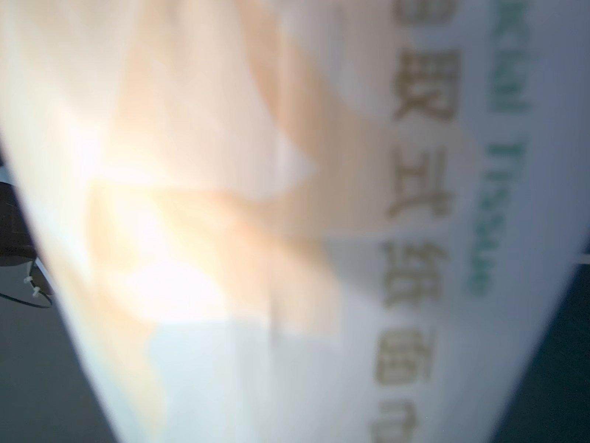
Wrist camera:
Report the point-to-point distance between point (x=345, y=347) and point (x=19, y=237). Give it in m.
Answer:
Around 0.386 metres
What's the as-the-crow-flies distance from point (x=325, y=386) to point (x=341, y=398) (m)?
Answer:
Around 0.007 metres
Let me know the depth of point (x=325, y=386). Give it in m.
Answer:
Around 0.068 metres
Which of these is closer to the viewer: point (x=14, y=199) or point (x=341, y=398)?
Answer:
Point (x=341, y=398)
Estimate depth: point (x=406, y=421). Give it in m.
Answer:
Around 0.080 metres
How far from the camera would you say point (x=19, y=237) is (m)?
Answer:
Around 0.268 metres
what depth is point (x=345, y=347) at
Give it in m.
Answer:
Around 0.066 metres
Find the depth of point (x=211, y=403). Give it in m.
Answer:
Around 0.063 metres
